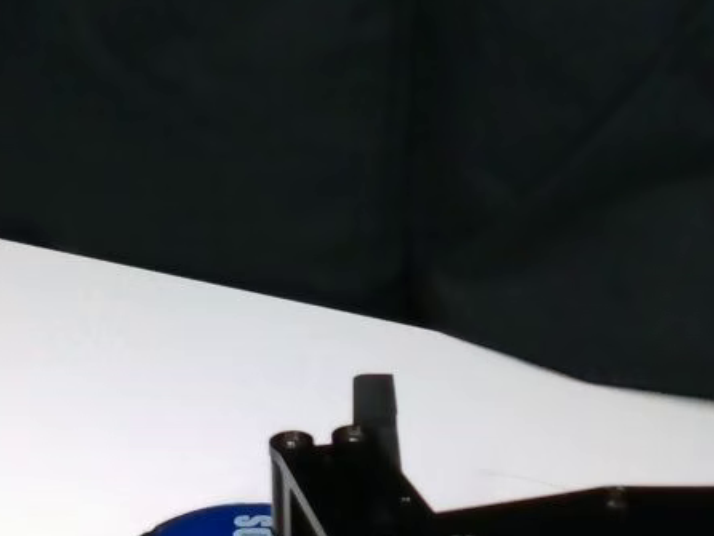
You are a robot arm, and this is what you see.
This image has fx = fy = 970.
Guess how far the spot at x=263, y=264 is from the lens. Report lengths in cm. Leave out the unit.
49.5

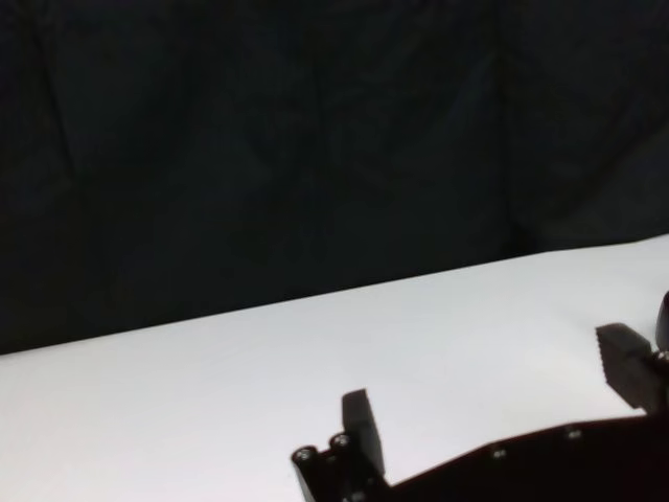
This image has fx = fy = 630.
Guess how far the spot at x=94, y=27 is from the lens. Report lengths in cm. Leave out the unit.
47.9

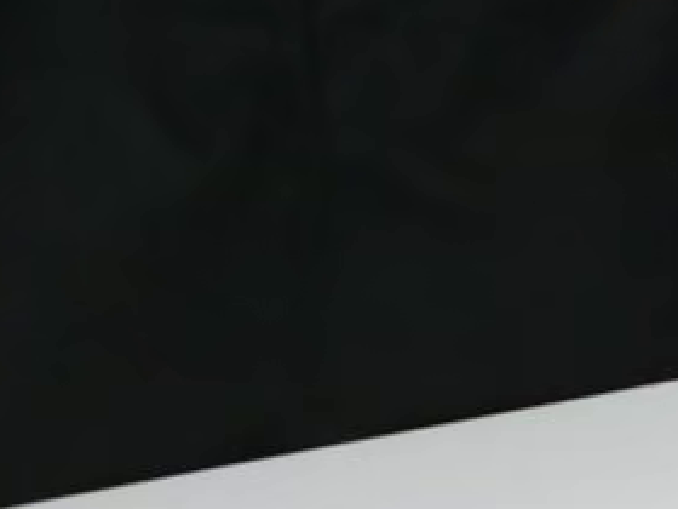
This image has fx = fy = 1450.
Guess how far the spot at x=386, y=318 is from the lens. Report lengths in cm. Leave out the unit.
57.4

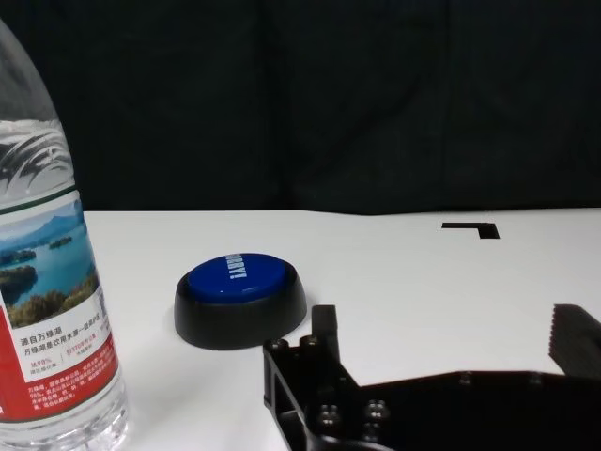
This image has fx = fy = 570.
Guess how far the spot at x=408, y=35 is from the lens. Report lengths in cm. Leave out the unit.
50.4

